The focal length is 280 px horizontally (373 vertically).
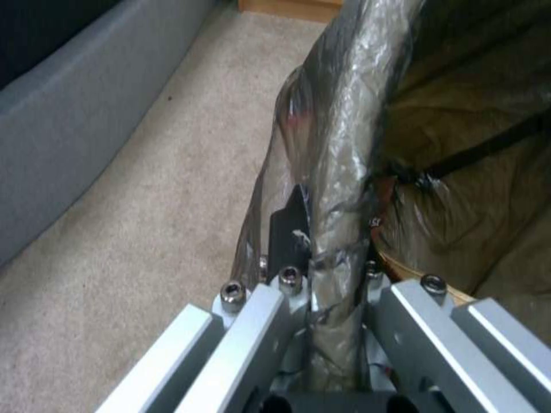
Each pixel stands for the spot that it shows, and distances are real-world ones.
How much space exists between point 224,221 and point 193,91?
357mm

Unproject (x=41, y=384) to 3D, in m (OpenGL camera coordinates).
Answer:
(-0.330, -0.187, -0.389)

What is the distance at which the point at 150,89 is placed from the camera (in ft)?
2.282

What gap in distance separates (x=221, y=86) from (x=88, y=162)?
0.358 meters

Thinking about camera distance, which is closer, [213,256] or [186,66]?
[213,256]

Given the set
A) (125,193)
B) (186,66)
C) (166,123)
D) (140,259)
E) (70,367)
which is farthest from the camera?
(186,66)

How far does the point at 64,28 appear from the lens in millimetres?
483

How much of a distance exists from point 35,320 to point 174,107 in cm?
44.6

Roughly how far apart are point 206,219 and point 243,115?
258mm

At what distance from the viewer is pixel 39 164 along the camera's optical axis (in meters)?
0.472

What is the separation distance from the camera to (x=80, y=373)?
396 mm

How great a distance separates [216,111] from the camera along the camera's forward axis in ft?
2.321

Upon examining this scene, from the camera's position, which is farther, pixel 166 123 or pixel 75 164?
pixel 166 123

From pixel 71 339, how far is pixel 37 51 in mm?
354

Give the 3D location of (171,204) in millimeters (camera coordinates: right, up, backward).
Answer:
(-205, 5, -556)

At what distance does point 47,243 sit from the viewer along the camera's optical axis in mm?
507

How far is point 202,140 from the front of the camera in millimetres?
652

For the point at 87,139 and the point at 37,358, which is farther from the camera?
the point at 87,139

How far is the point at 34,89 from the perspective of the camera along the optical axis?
435mm

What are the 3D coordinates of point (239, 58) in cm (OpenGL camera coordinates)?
(-10.9, 33.9, -84.1)

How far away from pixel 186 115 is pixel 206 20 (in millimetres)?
402

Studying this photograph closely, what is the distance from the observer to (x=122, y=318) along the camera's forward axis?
43.9 cm

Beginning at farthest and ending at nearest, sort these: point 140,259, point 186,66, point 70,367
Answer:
point 186,66 → point 140,259 → point 70,367
